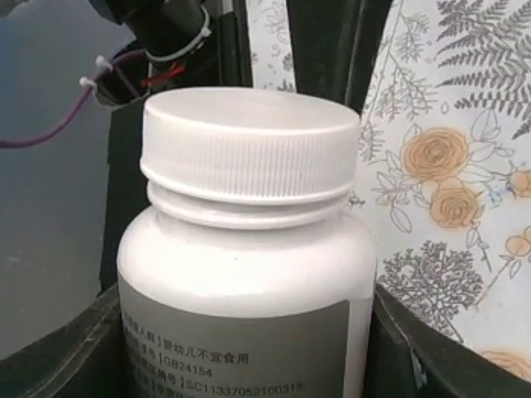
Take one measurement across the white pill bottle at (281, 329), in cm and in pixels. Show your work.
True size ≈ 4.4 cm
Edge pixels: (125, 329), (367, 329)
Apparent size = 367 - 125 = 242 px
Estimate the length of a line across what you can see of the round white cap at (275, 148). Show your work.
True size ≈ 3.7 cm
Edge pixels: (144, 137), (355, 155)
Apparent size = sqrt((355 - 144)^2 + (155 - 137)^2) = 212 px
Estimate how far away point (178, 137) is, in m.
0.097
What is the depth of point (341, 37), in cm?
13.8
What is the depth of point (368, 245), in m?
0.110
